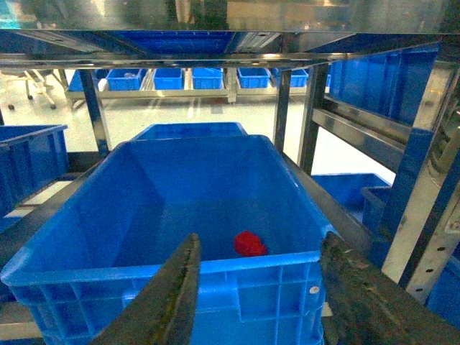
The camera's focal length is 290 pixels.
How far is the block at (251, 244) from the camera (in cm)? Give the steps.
Actual span ≈ 5.5 cm
Edge pixels: (233, 244), (264, 244)
Span in the image = 264 − 233 = 31 px
Distance = focal length × actual span / span in the image = 290 × 5.5 / 31 = 51.5 cm
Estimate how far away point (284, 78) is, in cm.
100.6
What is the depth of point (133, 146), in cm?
64.6
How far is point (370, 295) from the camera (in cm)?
7.2
